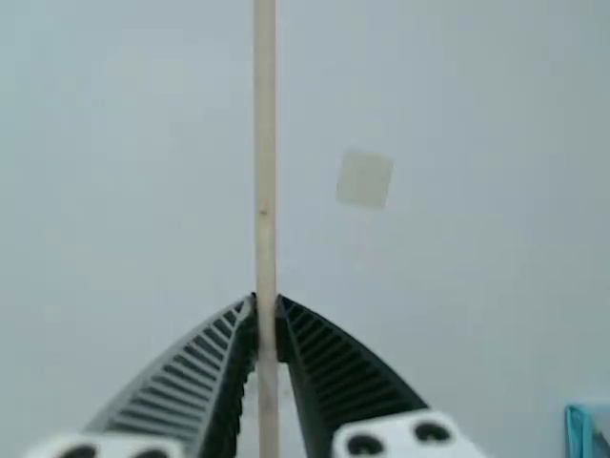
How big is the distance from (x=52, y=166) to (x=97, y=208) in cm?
4.4

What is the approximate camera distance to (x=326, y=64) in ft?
1.185

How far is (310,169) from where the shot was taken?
0.368m

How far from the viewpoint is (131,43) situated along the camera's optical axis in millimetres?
330

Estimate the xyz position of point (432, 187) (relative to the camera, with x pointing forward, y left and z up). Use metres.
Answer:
(0.386, -0.115, 0.038)

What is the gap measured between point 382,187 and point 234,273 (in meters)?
0.148

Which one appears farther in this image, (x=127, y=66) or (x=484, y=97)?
(x=484, y=97)

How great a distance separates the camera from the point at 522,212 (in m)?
0.402

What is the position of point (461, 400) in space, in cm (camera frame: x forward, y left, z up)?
(41.1, -14.9, -16.1)

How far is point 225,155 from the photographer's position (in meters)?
0.348

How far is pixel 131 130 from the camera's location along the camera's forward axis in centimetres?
33.8

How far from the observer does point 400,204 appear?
1.257 feet

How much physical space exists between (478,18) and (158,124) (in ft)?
0.950

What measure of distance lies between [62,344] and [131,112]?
191 mm

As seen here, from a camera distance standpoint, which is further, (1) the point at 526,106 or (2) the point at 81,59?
(1) the point at 526,106

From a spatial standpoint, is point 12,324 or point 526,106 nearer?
point 12,324

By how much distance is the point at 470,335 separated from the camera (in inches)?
15.97

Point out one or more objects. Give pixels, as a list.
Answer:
- chopstick (265, 182)
